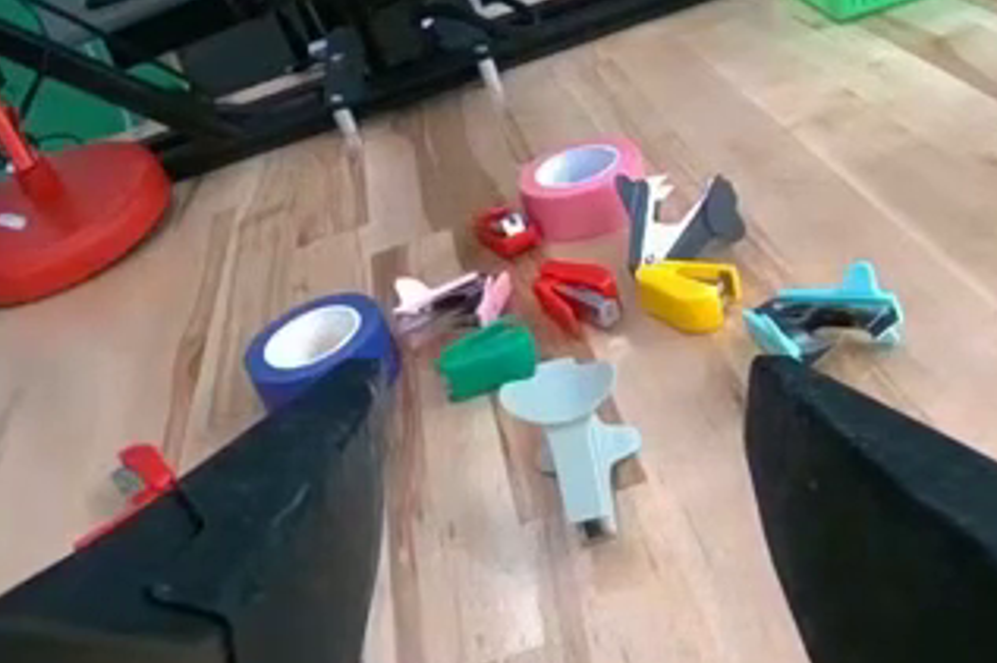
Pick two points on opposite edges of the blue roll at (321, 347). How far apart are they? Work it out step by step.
Actual size ≈ 6.2 cm
Edge pixels: (246, 366), (389, 331)
Size in the image = √((389 - 246)² + (366 - 331)²) = 147 px
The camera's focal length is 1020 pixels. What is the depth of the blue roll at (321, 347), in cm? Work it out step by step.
Distance from the camera = focal length × actual size / size in the image = 1020 × 6.2 / 147 = 43.0 cm
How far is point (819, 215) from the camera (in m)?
0.437
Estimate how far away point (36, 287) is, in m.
0.616
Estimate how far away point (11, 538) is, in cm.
40.8
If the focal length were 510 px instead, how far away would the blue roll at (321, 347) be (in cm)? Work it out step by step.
Distance from the camera = focal length × actual size / size in the image = 510 × 6.2 / 147 = 21.5 cm
